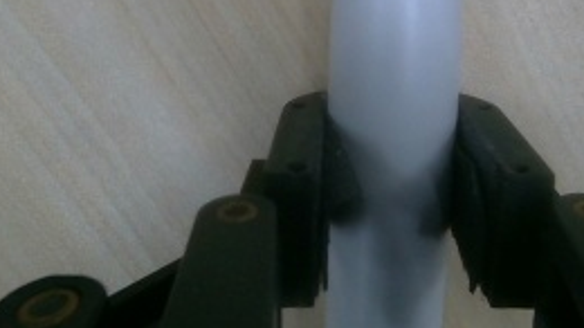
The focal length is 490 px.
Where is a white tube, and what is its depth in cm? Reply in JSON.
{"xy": [396, 12], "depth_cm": 8.1}
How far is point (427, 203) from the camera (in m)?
0.088
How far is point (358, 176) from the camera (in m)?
0.087
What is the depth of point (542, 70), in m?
0.110
